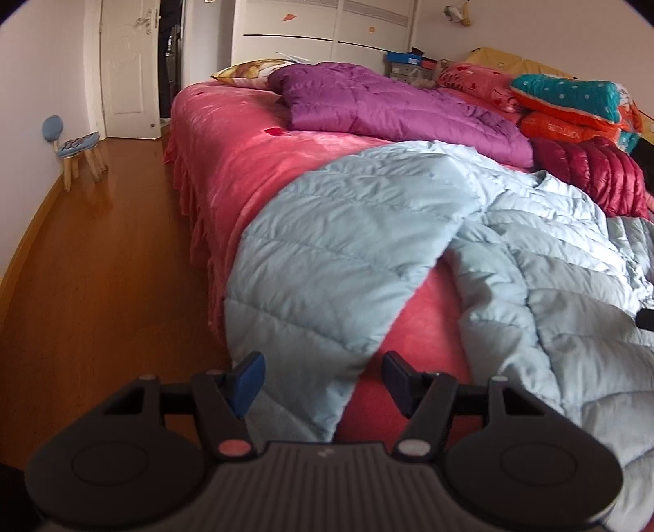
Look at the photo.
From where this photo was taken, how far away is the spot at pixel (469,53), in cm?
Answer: Approx. 173.4 centimeters
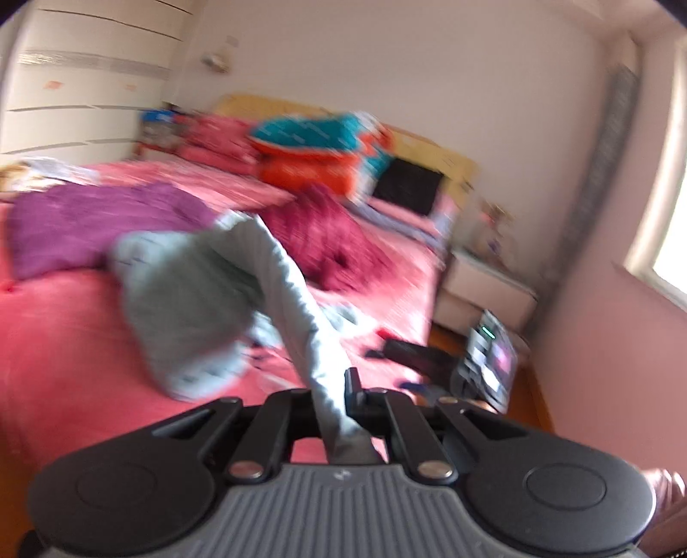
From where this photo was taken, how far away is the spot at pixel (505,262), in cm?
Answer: Approx. 195.8 centimeters
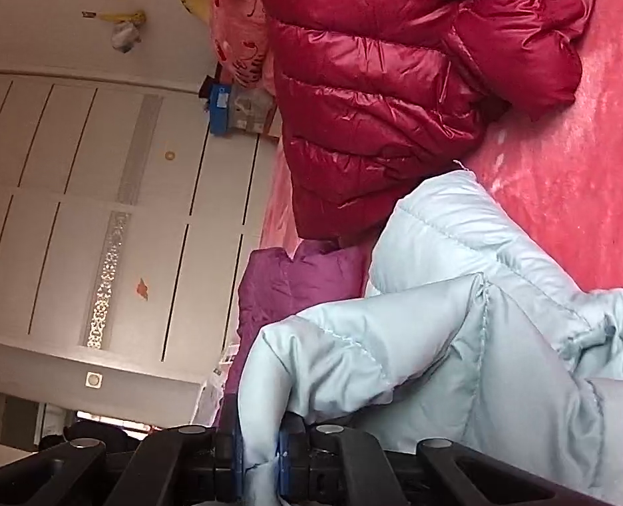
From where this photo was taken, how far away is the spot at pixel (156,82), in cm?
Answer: Approx. 279.9 centimeters
